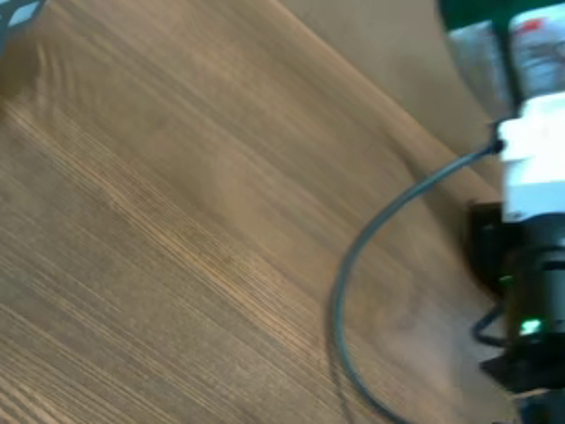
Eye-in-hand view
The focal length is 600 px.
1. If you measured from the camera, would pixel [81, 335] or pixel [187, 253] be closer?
Pixel [81, 335]
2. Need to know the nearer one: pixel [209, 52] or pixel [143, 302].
Pixel [143, 302]
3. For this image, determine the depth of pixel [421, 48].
About 25 inches
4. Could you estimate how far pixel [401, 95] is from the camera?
About 26 inches
